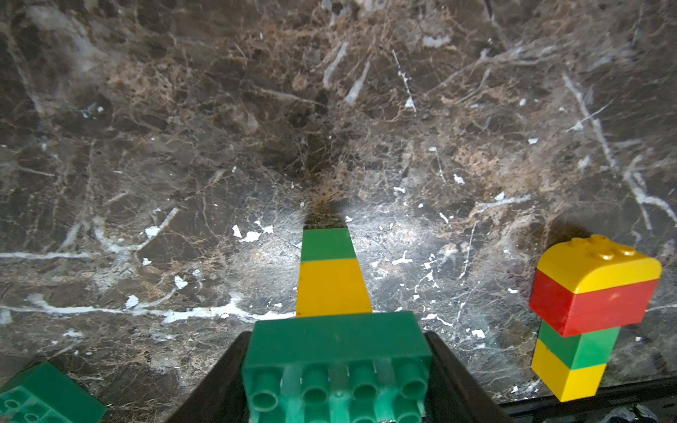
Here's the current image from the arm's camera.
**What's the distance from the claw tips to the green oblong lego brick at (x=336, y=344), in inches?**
0.6 in

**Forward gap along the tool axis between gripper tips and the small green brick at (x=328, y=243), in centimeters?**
6.0 cm

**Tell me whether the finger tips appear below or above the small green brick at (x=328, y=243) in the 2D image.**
below

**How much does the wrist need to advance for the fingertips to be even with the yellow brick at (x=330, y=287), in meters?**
0.023 m

